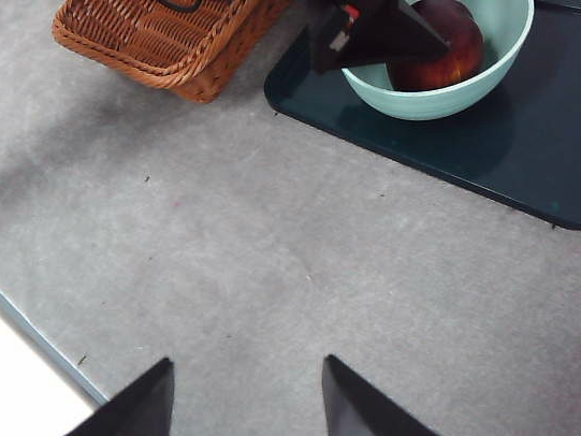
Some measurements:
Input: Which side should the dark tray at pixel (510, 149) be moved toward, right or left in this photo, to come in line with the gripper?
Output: left
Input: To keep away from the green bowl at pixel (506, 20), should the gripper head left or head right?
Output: left
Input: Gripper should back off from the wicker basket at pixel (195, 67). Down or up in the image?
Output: down
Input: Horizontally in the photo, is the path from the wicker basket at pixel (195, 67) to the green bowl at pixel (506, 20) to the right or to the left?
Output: right
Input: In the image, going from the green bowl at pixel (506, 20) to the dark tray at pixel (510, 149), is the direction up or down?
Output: down
